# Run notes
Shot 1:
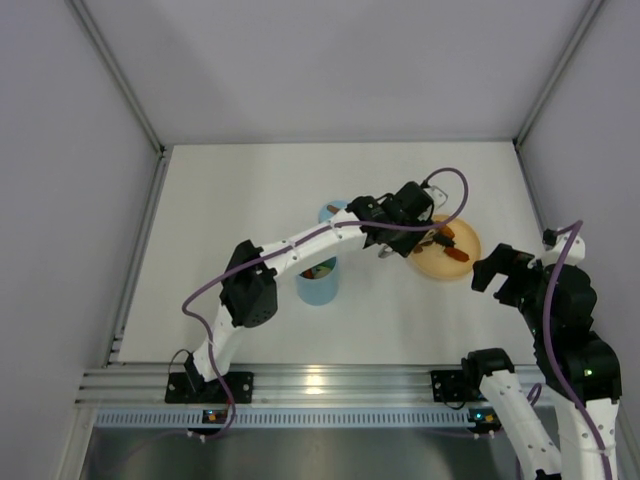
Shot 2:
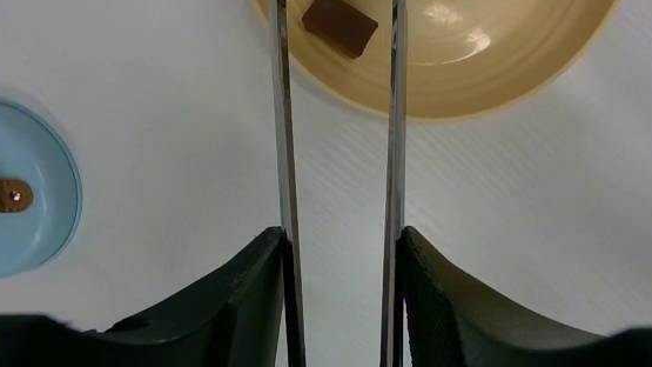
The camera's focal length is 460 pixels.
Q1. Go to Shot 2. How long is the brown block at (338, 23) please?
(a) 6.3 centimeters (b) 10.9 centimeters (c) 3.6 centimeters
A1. c

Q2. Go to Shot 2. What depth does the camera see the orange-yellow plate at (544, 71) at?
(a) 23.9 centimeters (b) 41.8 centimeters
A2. a

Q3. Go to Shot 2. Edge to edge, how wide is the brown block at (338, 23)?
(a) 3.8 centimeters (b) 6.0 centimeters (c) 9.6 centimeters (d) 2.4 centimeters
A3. d

